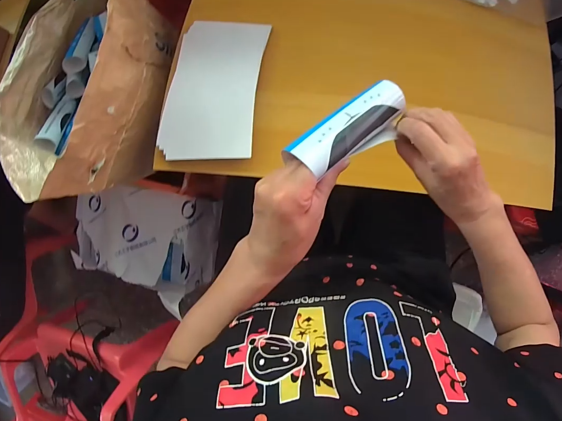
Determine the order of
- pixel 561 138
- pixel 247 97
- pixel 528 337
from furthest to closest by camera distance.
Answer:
pixel 561 138 > pixel 247 97 > pixel 528 337

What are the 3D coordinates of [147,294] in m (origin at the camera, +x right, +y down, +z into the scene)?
(-0.529, 0.310, 1.145)

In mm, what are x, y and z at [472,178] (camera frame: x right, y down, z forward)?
(169, -30, 252)

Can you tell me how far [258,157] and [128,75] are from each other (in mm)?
226

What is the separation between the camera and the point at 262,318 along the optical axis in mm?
281

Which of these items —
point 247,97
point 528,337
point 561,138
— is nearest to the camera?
point 528,337

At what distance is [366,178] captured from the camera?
0.412 metres

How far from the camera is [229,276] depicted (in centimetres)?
32.2

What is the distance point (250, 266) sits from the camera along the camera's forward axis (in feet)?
1.015

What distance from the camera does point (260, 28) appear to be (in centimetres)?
39.3

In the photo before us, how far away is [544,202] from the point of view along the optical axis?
363mm

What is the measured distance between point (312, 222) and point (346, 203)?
30.8 cm

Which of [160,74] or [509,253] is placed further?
[160,74]

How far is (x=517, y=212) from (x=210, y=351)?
561 mm

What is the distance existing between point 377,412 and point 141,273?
2.422 feet

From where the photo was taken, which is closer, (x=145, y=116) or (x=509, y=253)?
(x=509, y=253)

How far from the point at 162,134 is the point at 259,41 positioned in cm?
17.7

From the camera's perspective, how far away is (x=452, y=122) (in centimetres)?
25.6

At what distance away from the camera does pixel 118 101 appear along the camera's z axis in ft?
1.260

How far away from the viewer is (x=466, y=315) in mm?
568

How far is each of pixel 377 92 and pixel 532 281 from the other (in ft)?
0.906

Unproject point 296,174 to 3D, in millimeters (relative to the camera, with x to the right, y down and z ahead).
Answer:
(12, -29, 260)
